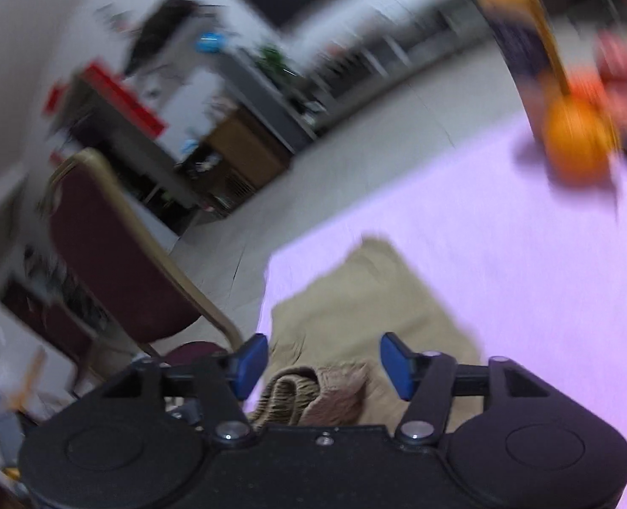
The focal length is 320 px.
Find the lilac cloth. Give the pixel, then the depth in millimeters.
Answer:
(510, 248), 302 millimeters

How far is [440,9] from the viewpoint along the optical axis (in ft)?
4.88

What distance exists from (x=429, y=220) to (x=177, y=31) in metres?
2.17

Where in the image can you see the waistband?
(315, 395)

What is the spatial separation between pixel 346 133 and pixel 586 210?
1.91 metres

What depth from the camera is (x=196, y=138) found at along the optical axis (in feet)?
7.90

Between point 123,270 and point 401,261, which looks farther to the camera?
point 123,270

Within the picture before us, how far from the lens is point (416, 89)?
1.74 metres

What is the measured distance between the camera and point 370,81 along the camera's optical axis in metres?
1.83

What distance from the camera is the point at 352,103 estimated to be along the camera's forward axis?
2090 mm

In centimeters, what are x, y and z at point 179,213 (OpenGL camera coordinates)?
(-187.3, 57.7, -409.6)

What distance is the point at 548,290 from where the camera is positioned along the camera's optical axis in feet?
0.79

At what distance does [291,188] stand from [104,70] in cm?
207.8

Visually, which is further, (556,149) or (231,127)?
(231,127)

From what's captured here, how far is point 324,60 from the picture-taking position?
1831 mm

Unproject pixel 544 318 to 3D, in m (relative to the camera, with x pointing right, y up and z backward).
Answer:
(0.215, -0.058, -0.230)

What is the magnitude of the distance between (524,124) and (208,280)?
6.499ft

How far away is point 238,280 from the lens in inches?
67.19

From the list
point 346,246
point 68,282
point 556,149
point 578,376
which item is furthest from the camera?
point 68,282
